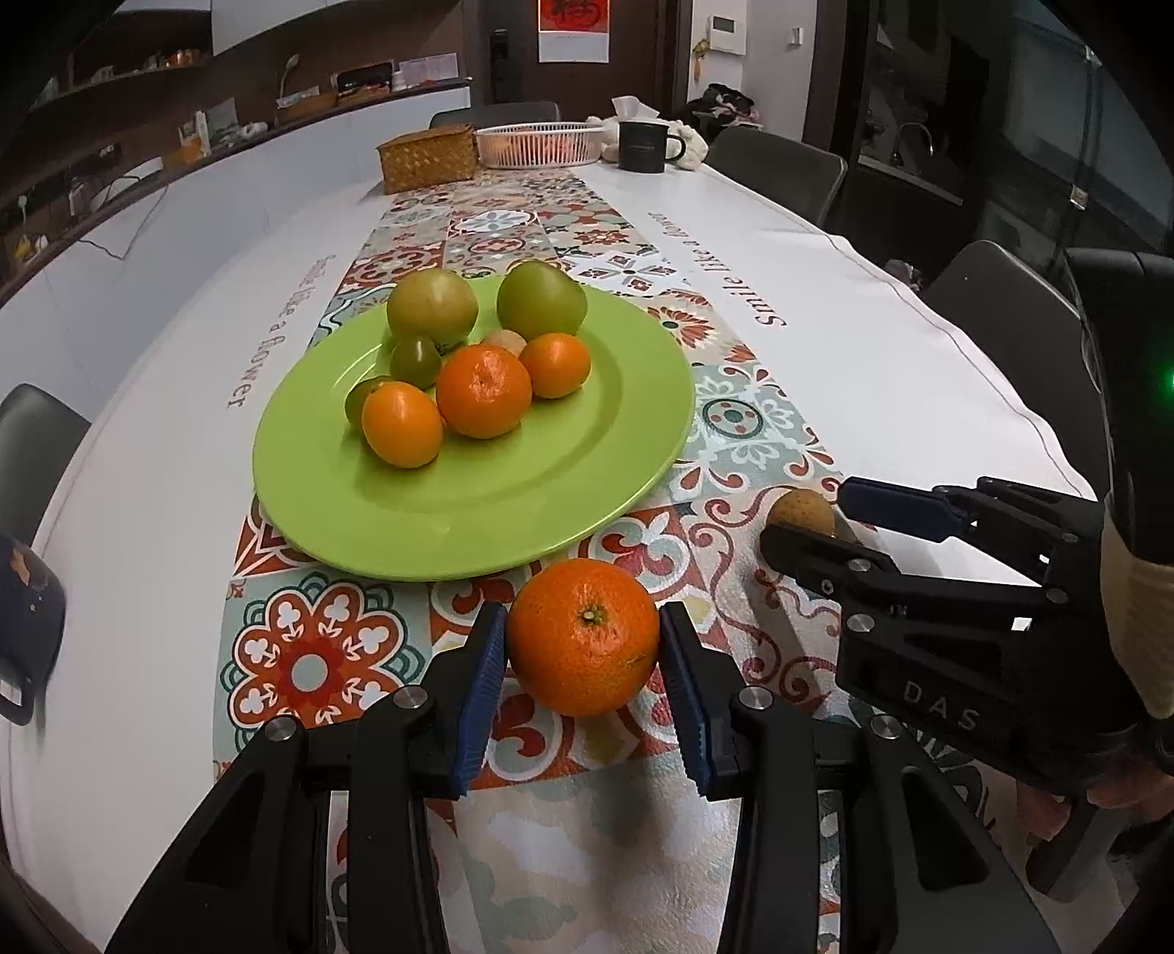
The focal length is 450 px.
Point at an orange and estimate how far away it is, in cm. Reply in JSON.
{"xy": [580, 627], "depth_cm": 9.7}
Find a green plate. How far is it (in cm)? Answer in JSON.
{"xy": [491, 505], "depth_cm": 16.8}
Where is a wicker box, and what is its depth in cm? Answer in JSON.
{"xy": [434, 157], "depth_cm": 55.9}
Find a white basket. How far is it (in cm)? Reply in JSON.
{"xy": [523, 144], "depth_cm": 59.8}
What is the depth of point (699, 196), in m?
0.529
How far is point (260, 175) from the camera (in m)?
1.077
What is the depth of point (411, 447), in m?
0.170
